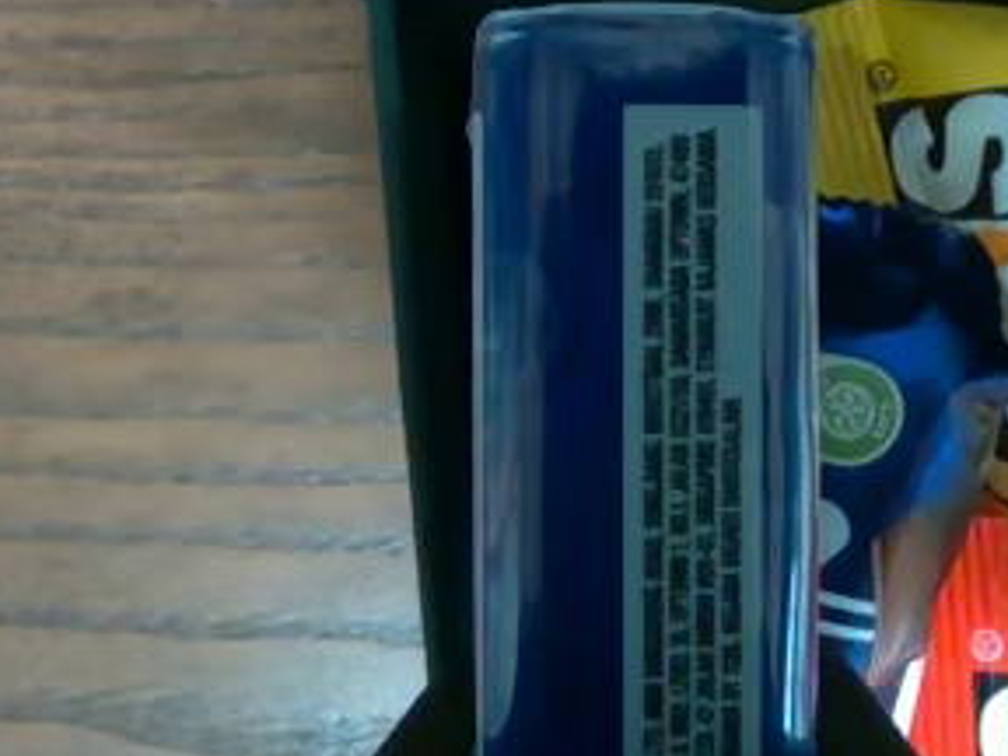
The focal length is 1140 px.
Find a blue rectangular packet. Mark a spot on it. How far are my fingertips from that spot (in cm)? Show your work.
Where the fingertips would meet: at (627, 712), depth ≈ 9.5 cm
Blue rectangular packet: at (642, 99), depth ≈ 7.1 cm
Forward = object depth − fingertip depth = 7.1 − 9.5 = -2.4 cm
Right of the fingertips ≈ 0.1 cm
Down from the fingertips ≈ -4.7 cm
Distance = √(forward² + right² + down²) = √((-2.4)² + 0.1² + (-4.7)²) = 5.3 cm
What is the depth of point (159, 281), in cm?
17.7
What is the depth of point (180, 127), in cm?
17.7
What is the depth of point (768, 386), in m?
0.071
